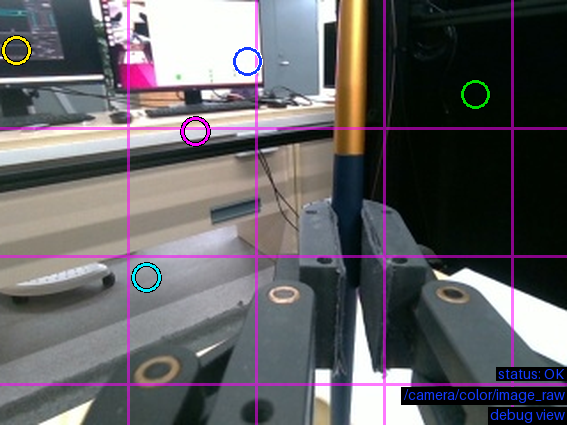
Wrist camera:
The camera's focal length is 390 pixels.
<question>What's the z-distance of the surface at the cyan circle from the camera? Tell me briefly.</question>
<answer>Around 1.85 metres.</answer>
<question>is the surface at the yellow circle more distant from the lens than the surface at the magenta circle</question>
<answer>Yep</answer>
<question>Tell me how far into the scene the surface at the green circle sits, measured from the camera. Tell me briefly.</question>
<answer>Roughly 1.20 metres.</answer>
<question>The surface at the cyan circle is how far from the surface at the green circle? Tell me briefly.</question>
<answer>1.58 metres or so.</answer>
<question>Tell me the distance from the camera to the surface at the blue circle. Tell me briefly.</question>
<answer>Its depth is about 1.68 metres.</answer>
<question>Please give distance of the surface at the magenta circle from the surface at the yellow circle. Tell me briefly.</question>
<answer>The distance is about 0.77 metres.</answer>
